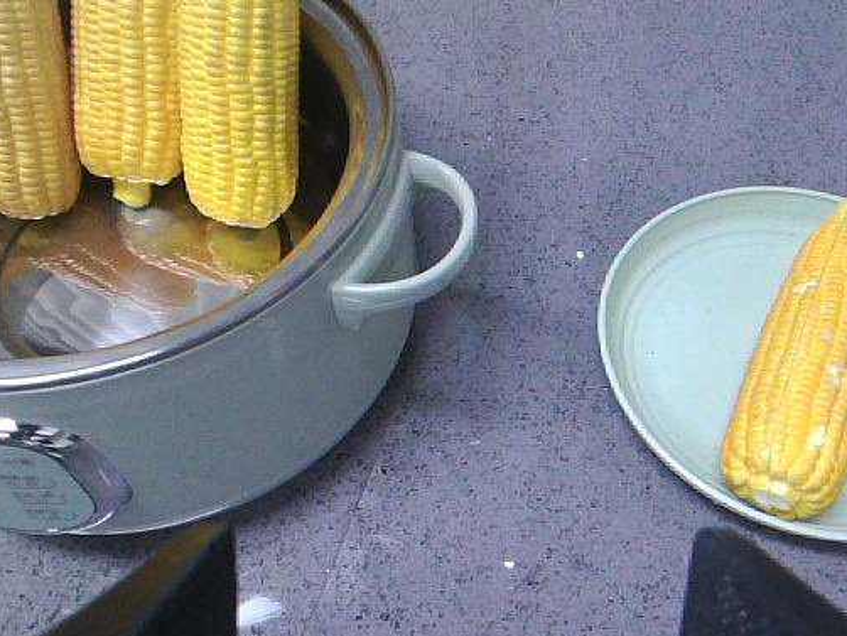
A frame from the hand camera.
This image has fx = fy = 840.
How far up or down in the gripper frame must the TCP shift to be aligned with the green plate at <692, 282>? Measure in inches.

down by 1.5 in

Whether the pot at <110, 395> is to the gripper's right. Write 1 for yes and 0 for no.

0

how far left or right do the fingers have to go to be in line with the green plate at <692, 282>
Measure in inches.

right by 4.7 in

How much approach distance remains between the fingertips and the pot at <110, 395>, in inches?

around 5.6 in

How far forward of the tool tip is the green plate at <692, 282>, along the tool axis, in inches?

around 12.7 in

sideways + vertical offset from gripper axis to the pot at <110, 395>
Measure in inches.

left by 4.3 in / down by 1.1 in

